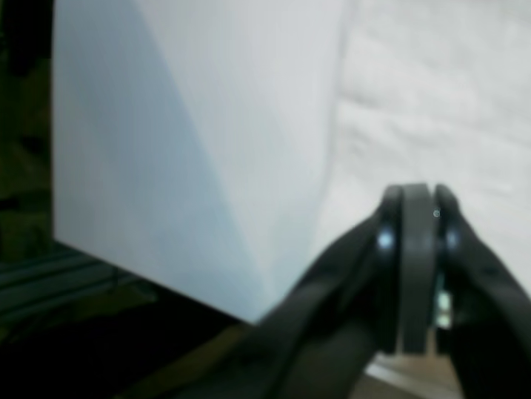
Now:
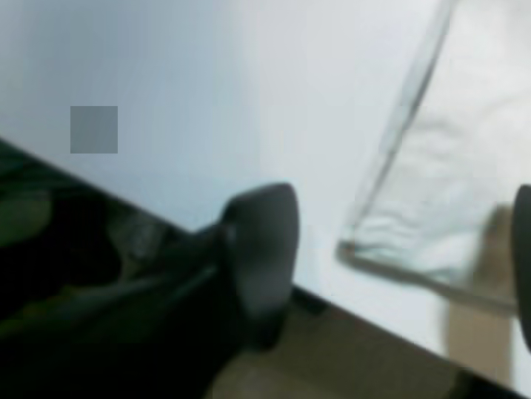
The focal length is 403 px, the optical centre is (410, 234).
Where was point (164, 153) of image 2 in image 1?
[211, 276]
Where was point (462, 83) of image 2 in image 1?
[346, 209]
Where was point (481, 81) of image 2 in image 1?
[357, 206]
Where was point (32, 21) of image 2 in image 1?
[145, 217]
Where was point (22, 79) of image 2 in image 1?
[147, 247]
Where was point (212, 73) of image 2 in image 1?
[223, 228]
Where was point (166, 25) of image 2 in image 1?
[198, 207]
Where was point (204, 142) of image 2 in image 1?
[227, 267]
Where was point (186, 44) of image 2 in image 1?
[208, 215]
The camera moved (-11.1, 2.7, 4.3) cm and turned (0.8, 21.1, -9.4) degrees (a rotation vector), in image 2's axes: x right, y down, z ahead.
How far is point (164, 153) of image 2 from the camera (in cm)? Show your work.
Match in image 1: (211, 276)
Lens distortion: small
Corrected for the turn = (211, 276) rotated by (-0.8, -21.1, 9.4) degrees = (-35, 237)
Parallax in x = -35 - 164 = -199 px
Pixels from centre = -35 - 410 = -445 px
Depth = (focal length * move right - pixels from centre * move ahead) / parallax = (403 * (-11.1) - (-445) * 4.3) / (-199) = (-4473.3 - (-1913.5)) / (-199) = -2559.8 / (-199) = 12.9 cm
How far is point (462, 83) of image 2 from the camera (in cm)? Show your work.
Match in image 1: (346, 209)
Lens distortion: small
Corrected for the turn = (346, 209) rotated by (-0.8, -21.1, 9.4) degrees = (183, 187)
Parallax in x = 183 - 462 = -279 px
Pixels from centre = 183 - 410 = -227 px
Depth = (focal length * move right - pixels from centre * move ahead) / parallax = (403 * (-11.1) - (-227) * 4.3) / (-279) = (-4473.3 - (-976.1)) / (-279) = -3497.2 / (-279) = 12.5 cm
